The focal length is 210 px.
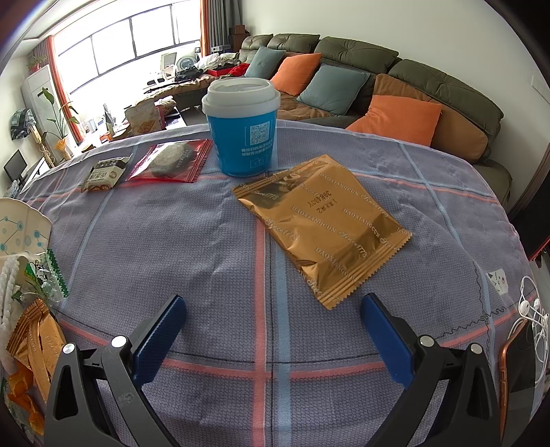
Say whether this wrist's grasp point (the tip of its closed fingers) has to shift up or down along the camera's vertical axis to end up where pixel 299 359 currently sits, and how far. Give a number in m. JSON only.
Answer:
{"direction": "down", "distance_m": 0.026}

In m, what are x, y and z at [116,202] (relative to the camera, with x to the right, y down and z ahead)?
(-0.150, -0.033, 0.162)

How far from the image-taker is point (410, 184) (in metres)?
0.171

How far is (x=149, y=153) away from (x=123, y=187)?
0.052m

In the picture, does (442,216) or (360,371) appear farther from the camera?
(442,216)

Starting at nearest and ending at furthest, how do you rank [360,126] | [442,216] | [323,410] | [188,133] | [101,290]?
[323,410], [101,290], [442,216], [188,133], [360,126]

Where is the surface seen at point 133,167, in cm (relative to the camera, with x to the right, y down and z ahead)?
(-15.2, -7.6, 18.7)

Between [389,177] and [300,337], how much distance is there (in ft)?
0.531

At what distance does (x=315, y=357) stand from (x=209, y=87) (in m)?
0.191

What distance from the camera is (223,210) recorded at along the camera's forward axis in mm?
151

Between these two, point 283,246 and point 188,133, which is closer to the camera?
point 283,246

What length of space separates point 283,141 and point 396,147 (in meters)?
0.141

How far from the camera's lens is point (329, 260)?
115 mm

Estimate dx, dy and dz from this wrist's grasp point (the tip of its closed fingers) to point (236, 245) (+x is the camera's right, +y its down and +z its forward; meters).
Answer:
(-0.023, -0.031, 0.005)

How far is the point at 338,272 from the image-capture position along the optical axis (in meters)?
0.115

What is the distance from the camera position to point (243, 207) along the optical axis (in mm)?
152

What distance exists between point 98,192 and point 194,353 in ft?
0.676

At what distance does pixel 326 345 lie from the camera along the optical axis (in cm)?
9.7

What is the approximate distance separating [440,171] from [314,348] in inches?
10.00

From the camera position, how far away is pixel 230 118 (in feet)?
0.421

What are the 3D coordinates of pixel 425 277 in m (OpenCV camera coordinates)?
(0.104, 0.028, 0.114)

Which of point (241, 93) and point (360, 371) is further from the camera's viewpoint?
point (241, 93)

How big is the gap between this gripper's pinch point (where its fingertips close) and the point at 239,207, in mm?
67

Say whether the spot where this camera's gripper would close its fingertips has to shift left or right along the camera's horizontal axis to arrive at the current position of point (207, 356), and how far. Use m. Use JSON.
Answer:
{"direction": "left", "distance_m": 0.034}

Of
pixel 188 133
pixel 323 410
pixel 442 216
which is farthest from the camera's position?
pixel 188 133

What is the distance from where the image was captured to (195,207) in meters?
0.154

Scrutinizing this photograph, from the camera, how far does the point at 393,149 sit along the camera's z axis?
20.6cm
